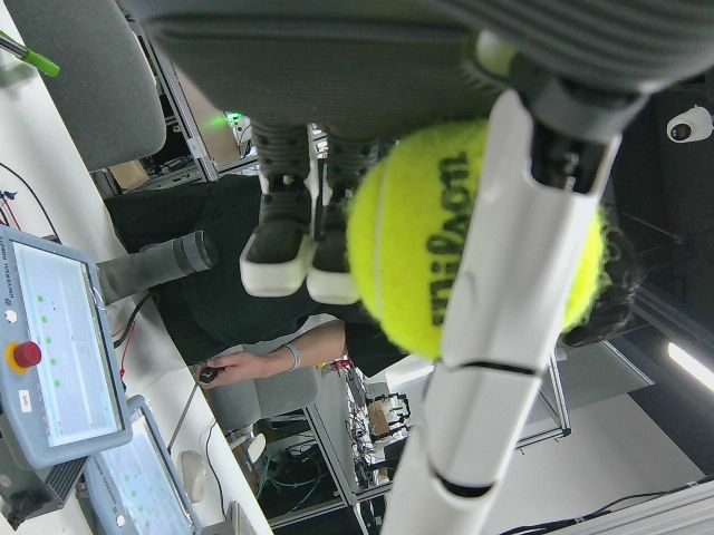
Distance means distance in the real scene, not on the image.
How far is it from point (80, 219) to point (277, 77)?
1.008m

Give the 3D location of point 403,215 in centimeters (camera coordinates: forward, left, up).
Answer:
(9.6, -0.8, 0.9)

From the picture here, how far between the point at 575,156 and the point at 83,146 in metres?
1.233

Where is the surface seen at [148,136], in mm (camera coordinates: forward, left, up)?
(1153, 469, 288)

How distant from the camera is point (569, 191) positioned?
71 mm

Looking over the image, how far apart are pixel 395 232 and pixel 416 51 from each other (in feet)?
0.107

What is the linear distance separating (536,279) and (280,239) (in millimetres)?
102

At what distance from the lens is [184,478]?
3.353 ft

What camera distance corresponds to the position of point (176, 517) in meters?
0.863

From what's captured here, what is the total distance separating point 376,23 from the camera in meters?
0.075

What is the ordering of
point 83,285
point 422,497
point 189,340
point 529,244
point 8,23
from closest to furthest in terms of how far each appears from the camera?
point 529,244
point 422,497
point 83,285
point 8,23
point 189,340

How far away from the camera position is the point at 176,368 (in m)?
1.170

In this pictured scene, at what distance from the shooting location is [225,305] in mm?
1140

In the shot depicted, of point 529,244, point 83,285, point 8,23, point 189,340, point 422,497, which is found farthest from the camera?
point 189,340

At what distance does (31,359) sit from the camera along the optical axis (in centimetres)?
54.2

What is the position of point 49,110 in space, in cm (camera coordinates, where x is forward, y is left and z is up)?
(95.6, 57.4, 28.7)

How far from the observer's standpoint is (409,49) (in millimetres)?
77

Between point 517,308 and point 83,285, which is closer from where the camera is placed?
point 517,308

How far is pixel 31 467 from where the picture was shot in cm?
51.1

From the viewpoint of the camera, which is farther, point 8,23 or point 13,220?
point 8,23
